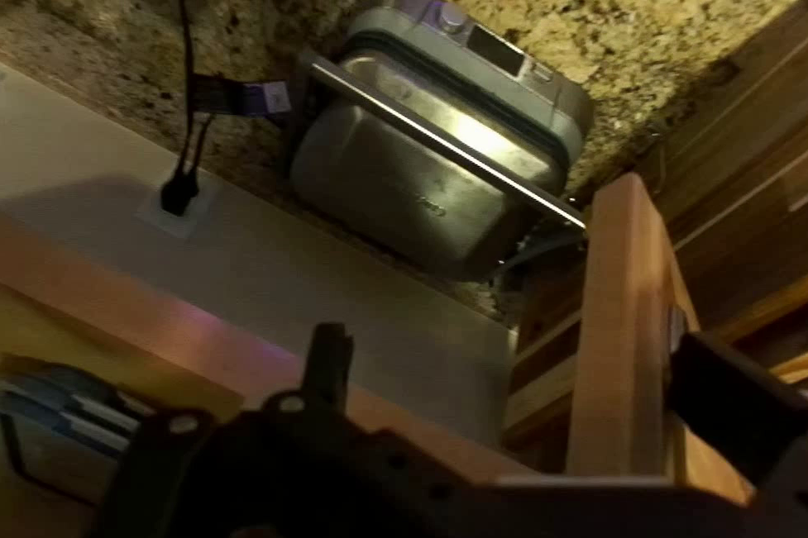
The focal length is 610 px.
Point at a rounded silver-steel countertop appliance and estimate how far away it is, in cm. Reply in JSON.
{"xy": [437, 147], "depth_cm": 59.4}
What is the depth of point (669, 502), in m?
0.09
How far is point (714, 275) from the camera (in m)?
0.52
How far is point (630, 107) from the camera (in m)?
0.71
